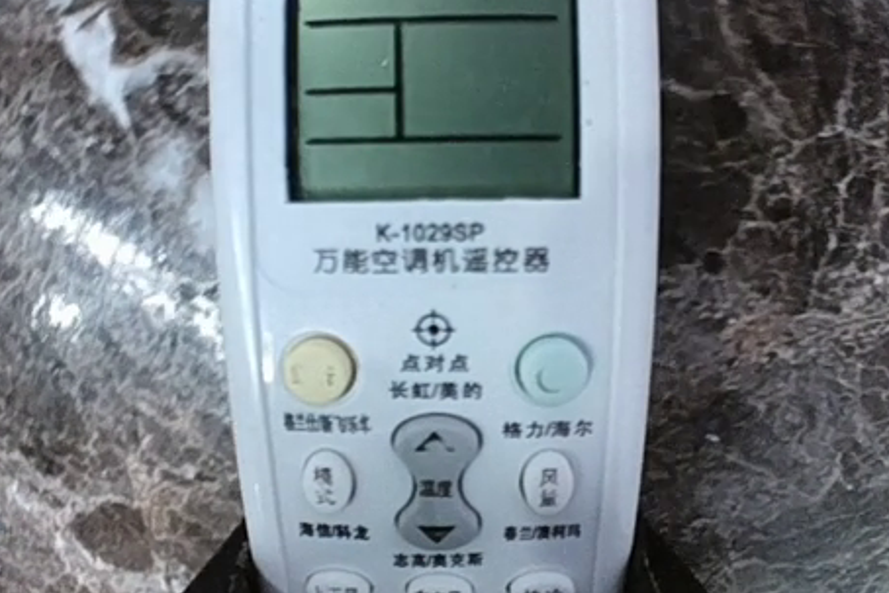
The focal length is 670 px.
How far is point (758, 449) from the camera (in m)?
0.09
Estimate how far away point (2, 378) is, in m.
0.10
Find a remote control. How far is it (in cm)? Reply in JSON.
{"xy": [437, 85], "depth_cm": 6.7}
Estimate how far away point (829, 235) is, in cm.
8.8
